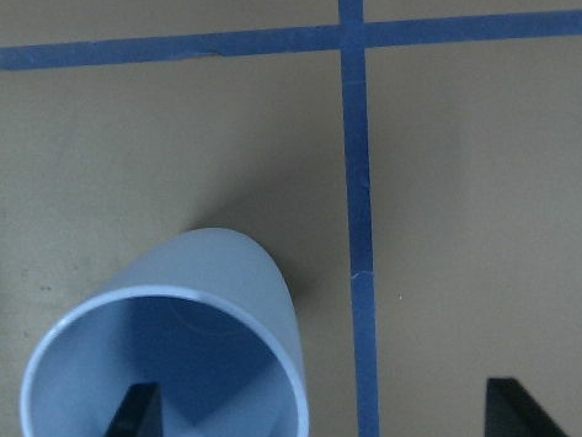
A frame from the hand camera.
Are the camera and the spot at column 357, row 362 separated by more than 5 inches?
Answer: Yes.
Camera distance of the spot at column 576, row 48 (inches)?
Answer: 8.9 inches.
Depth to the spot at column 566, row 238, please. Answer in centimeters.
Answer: 24.7 centimeters.
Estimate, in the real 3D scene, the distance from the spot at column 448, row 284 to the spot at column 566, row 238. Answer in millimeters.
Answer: 53 millimeters.
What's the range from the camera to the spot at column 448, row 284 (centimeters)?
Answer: 25.3 centimeters.
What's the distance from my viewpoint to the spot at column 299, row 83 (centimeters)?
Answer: 23.3 centimeters.
